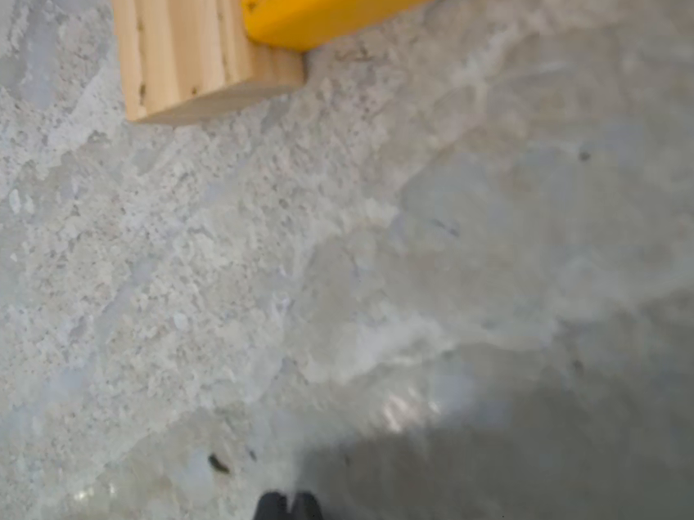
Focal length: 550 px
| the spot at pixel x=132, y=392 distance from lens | 12.4 cm |
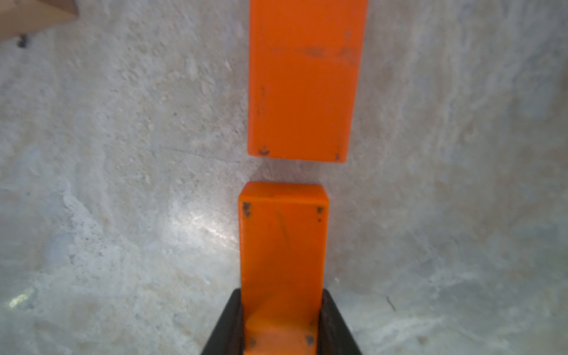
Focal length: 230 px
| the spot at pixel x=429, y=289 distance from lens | 9.4 cm |
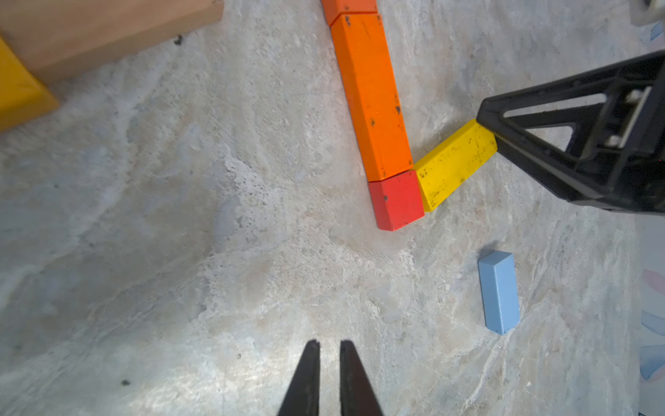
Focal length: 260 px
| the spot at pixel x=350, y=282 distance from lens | 16.5 cm |
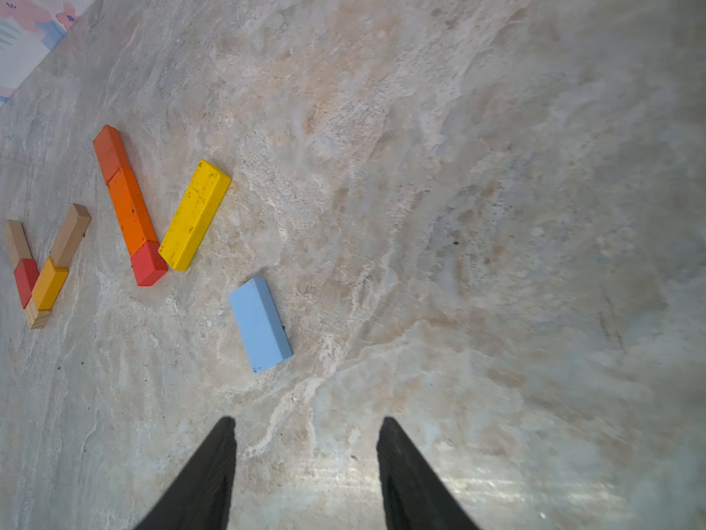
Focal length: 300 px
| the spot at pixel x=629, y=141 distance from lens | 16.7 cm |
